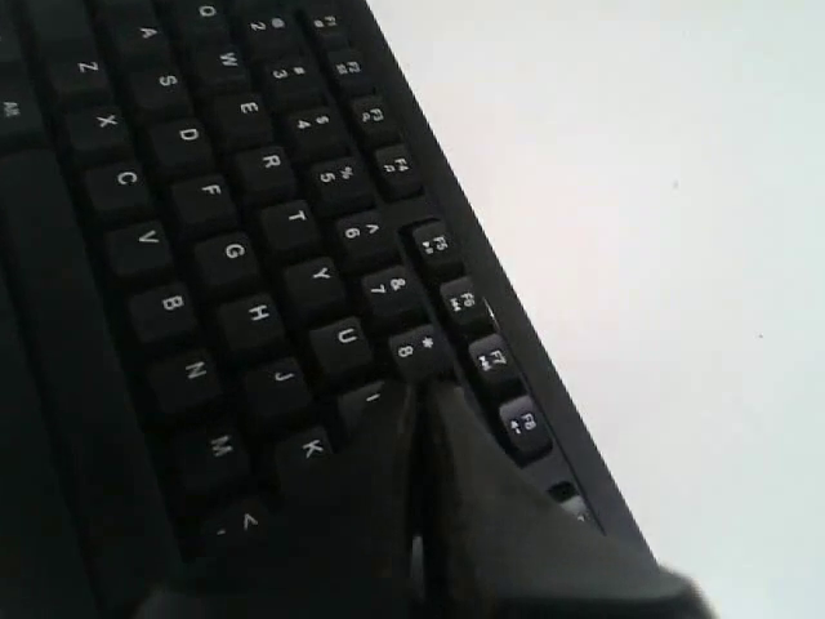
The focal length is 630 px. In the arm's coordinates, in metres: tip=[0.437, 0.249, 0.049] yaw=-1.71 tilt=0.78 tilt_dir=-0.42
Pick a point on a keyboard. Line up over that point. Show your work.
Keyboard: at (245, 244)
Going straight down, the gripper lands at: (368, 480)
Gap right in the picture ≈ -0.036 m
Gap up in the picture ≈ 0.061 m
Picture right, in the arm's axes = (cos(yaw), sin(yaw)) = (cos(-1.71), sin(-1.71)) = (-0.139, -0.990)
Picture up, in the arm's axes = (-sin(yaw), cos(yaw)) = (0.990, -0.139)
Move = gap right × picture right + gap up × picture up = -0.036 × (-0.139, -0.990) + 0.061 × (0.990, -0.139) = (0.065, 0.027) m
New position = tip + move = (0.437, 0.249) + (0.065, 0.027) = (0.502, 0.276) m
Length of the move = √(0.065² + 0.027²) = 0.070 m
Lined up before moving (within 0.02 m)? 0.070 ≥ 0.02, so no
